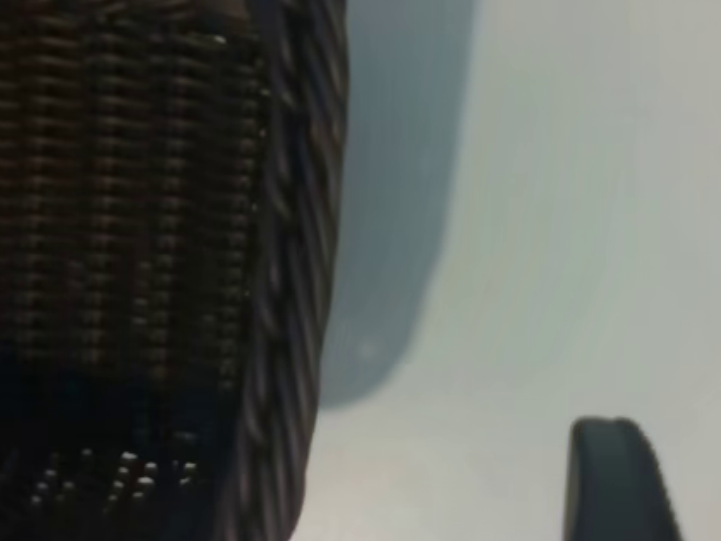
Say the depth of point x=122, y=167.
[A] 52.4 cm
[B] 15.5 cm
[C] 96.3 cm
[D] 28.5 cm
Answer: [D]
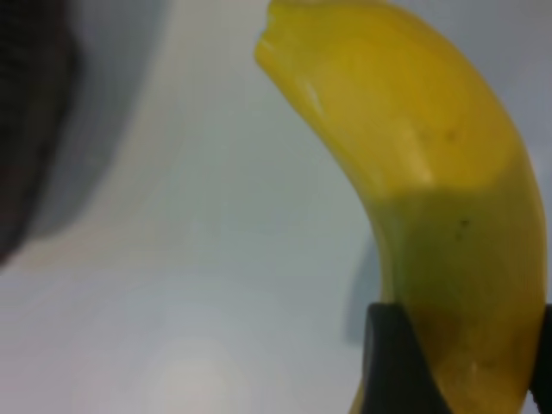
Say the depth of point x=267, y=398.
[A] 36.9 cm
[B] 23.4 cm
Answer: [B]
